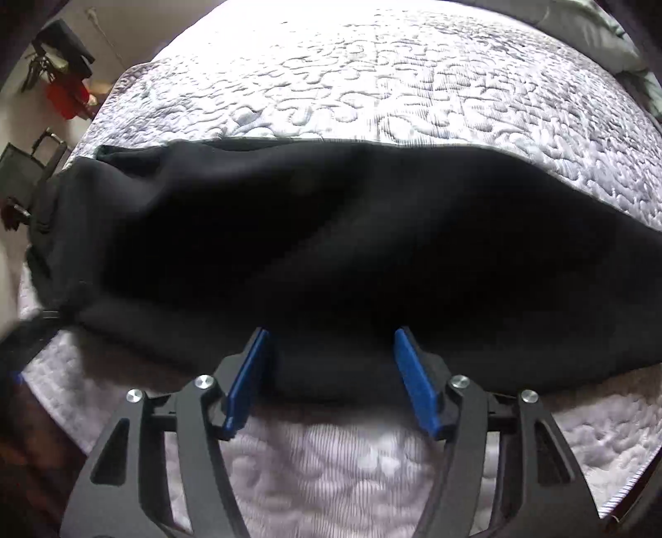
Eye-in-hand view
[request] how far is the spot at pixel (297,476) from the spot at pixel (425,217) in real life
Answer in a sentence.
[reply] My estimate is 14.3 cm.
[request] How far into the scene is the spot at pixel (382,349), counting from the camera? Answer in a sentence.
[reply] Its depth is about 11.3 cm.
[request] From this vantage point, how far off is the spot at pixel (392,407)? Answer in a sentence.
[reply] I'd say 10.4 cm.
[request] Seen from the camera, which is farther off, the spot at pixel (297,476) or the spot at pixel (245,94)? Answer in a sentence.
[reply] The spot at pixel (245,94) is further away.
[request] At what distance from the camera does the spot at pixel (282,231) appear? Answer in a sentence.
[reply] The depth is 12.2 cm.
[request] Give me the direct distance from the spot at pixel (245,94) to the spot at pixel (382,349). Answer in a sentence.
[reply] They're about 25.4 cm apart.
